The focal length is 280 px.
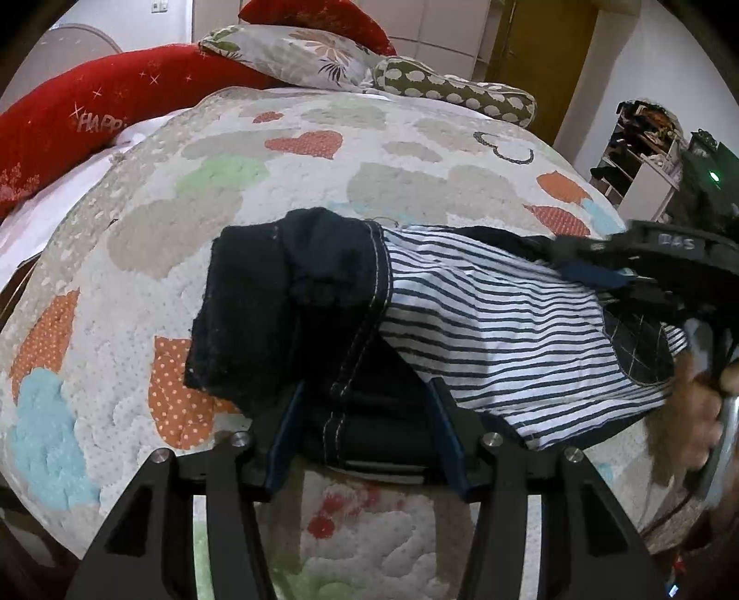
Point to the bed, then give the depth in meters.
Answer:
(287, 194), 0.209 meters

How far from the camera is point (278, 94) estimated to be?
0.443m

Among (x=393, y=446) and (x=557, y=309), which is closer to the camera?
(x=393, y=446)

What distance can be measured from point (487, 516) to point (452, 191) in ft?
0.843

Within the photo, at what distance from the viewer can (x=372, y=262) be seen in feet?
0.386

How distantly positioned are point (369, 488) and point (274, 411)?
0.051 m

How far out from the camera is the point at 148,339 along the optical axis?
0.388ft

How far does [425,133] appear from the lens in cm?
34.5

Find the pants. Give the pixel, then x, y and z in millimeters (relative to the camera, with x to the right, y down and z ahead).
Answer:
(485, 323), at (62, 7, 140)

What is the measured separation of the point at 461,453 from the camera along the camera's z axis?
71 mm

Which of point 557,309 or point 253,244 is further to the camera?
point 557,309

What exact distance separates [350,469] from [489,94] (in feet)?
2.543

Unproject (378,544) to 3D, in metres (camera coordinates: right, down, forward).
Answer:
(0.005, 0.094, 0.085)

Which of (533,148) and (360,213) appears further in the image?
(533,148)

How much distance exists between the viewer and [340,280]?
11.0cm

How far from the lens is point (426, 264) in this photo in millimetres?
137

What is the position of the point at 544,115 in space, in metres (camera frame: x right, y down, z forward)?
(1.807, -1.992, 1.954)

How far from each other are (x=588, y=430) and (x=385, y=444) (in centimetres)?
11.4

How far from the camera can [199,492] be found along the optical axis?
0.202 ft
